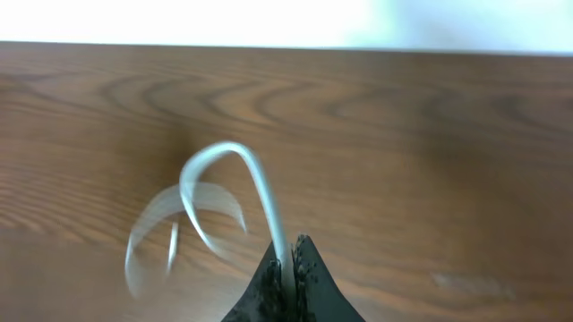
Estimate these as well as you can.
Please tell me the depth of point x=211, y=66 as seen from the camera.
Maybe 48 centimetres.

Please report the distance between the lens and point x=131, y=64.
It's about 52 centimetres away.

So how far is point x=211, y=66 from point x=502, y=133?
They're about 43 centimetres apart.

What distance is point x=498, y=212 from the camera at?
Point x=498, y=212 sits about 34 centimetres away.

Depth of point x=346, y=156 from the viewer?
The camera is 39 centimetres from point x=346, y=156.

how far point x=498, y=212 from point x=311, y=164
Close to 23 centimetres.

